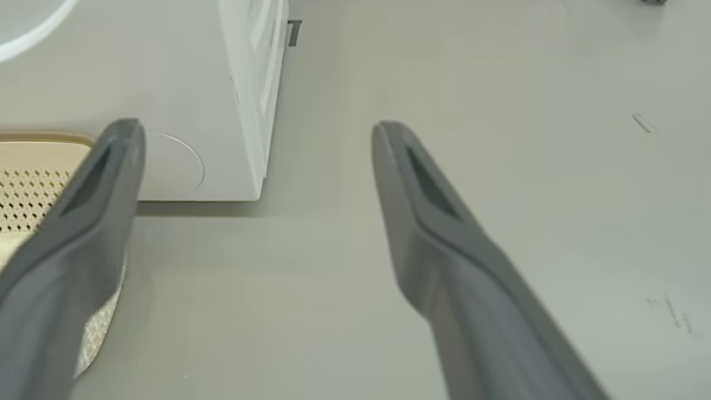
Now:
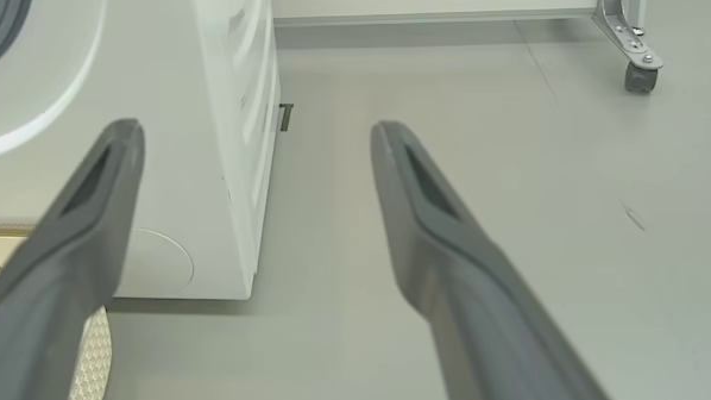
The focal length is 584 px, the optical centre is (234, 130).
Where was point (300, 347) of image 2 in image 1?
[307, 245]
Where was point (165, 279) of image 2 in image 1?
[178, 181]
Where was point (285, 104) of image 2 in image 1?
[294, 20]
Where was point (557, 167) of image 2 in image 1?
[566, 76]
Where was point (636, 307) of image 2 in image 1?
[638, 206]
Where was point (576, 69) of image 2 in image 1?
out of view
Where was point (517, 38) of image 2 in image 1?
out of view
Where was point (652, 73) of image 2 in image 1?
out of view
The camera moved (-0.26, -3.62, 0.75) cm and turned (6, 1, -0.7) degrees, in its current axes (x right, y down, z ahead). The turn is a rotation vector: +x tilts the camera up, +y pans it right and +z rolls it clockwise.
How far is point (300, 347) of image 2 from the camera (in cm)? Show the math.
In image 1: (307, 245)
Lens distortion: small
Corrected for the turn = (307, 245) rotated by (-6, -1, 0.7) degrees = (297, 311)
Parallax in y = 311 - 347 = -36 px
Pixels from centre = 311 - 130 = 181 px
Depth = (focal length * move down - pixels from centre * move ahead) / parallax = (584 * (-3.62) - 181 * 0.75) / (-36) = (-2114.08 - 135.75) / (-36) = -2249.83 / (-36) = 62.5 cm
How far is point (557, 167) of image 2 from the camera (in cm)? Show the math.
In image 1: (566, 76)
Lens distortion: small
Corrected for the turn = (566, 76) rotated by (-6, -1, 0.7) degrees = (552, 141)
Parallax in y = 141 - 167 = -26 px
Pixels from centre = 141 - 130 = 11 px
Depth = (focal length * move down - pixels from centre * move ahead) / parallax = (584 * (-3.62) - 11 * 0.75) / (-26) = (-2114.08 - 8.25) / (-26) = -2122.33 / (-26) = 81.6 cm
